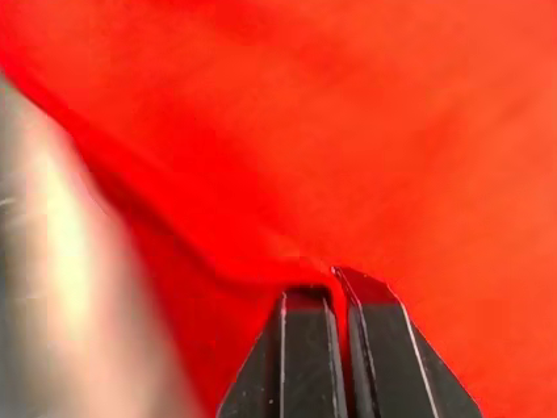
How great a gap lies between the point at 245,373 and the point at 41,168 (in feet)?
0.378

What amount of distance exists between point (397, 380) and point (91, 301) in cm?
11.1

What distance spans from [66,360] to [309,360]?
10.7 centimetres

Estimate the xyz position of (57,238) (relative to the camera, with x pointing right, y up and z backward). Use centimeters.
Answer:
(-6.5, -0.9, -15.5)

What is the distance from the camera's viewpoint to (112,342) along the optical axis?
0.147 metres

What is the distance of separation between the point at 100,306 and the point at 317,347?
0.099m

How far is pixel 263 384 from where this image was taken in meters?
0.066

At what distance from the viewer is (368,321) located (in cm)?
7.3

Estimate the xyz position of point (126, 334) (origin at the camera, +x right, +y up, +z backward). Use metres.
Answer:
(-0.043, -0.036, -0.146)

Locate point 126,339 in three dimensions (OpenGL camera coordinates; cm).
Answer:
(-4.3, -3.7, -14.6)

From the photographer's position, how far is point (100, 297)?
0.493ft

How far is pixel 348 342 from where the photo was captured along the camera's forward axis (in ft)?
0.241

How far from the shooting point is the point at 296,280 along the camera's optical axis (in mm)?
89

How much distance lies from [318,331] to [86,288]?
10.1cm

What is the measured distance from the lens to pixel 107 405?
0.143 m

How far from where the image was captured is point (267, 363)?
0.069m

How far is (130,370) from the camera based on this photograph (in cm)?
14.4
